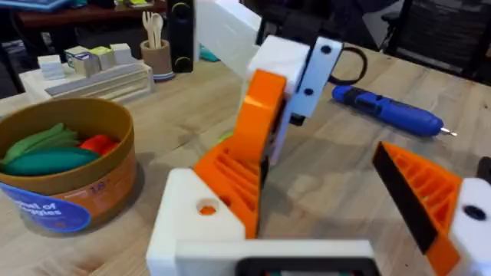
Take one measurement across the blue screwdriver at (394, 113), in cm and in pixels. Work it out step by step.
True size ≈ 4.2 cm
Edges: (391, 124), (398, 102)
Apparent size = √((398 - 391)² + (124 - 102)²) = 23 px
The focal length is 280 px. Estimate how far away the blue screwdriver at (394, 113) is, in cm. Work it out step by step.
Depth = focal length × true size / apparent size = 280 × 4.2 / 23 = 51.1 cm
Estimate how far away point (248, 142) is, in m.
0.152
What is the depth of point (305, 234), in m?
0.332
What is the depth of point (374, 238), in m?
0.336
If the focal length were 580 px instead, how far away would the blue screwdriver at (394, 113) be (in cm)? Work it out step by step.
Depth = focal length × true size / apparent size = 580 × 4.2 / 23 = 105.9 cm
